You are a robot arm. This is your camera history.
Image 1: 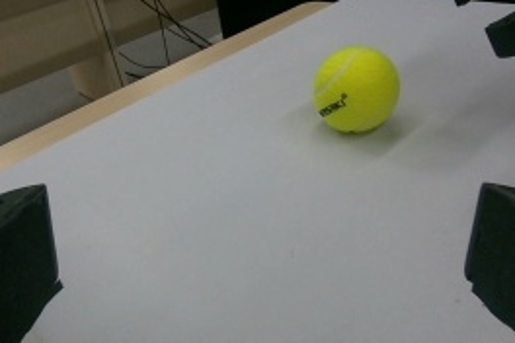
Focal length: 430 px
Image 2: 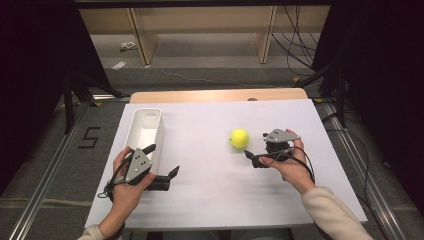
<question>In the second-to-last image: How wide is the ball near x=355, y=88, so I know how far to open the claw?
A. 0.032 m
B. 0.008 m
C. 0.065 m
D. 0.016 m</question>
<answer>C. 0.065 m</answer>
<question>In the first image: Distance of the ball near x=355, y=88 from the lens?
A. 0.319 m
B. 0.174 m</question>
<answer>A. 0.319 m</answer>
